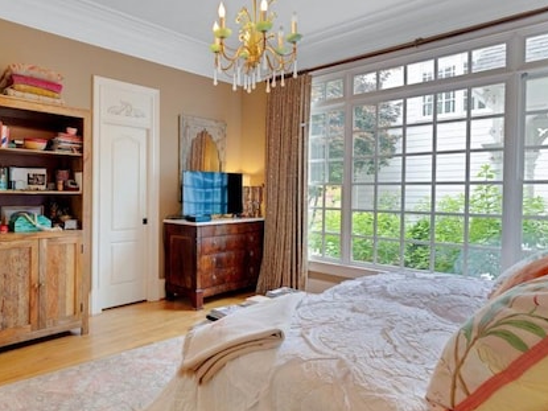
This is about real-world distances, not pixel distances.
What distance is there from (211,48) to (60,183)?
2008 mm

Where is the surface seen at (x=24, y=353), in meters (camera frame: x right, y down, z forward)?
(-1.98, 1.17, 2.89)

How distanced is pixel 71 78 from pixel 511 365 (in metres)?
4.09

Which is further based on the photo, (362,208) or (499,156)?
(362,208)

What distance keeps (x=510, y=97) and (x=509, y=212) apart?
1013 mm

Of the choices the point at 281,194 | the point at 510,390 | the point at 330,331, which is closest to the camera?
the point at 510,390

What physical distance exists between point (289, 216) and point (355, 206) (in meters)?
0.78

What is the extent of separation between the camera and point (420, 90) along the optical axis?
419cm

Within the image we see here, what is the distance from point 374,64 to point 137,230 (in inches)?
128

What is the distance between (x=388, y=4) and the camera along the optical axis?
392 cm

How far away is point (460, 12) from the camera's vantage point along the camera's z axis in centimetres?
384

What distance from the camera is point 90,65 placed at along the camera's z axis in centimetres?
384

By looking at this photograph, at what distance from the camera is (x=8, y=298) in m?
2.87

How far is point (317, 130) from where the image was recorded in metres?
4.96

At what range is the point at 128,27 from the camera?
403 cm

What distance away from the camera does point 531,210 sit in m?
3.65

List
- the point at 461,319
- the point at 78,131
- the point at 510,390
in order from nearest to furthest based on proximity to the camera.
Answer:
1. the point at 510,390
2. the point at 461,319
3. the point at 78,131

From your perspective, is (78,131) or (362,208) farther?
(362,208)

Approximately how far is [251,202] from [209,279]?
1.31m

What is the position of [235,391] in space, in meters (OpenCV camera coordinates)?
(-0.14, 0.65, 1.38)

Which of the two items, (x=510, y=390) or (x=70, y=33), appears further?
(x=70, y=33)

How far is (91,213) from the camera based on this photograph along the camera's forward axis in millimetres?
3488

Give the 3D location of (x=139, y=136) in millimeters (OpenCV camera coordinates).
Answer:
(-1575, -798, 4362)
